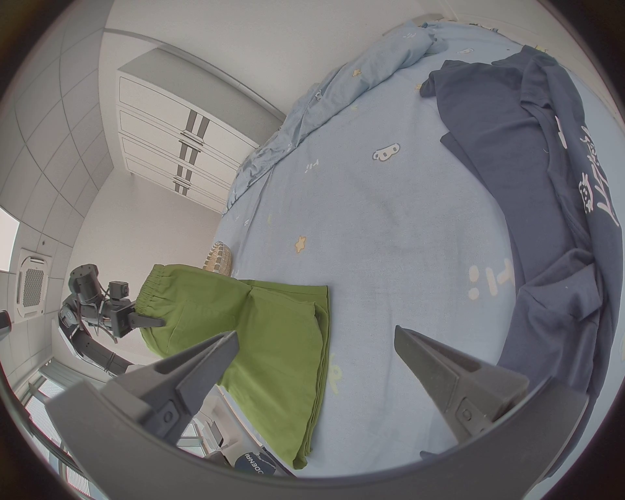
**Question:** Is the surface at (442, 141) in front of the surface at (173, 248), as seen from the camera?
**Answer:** Yes

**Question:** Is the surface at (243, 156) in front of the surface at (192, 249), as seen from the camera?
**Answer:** Yes

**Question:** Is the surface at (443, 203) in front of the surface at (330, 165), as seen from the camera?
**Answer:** Yes

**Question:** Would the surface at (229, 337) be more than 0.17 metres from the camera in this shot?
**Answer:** No

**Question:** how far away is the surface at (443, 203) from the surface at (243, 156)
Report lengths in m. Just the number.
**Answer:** 1.636

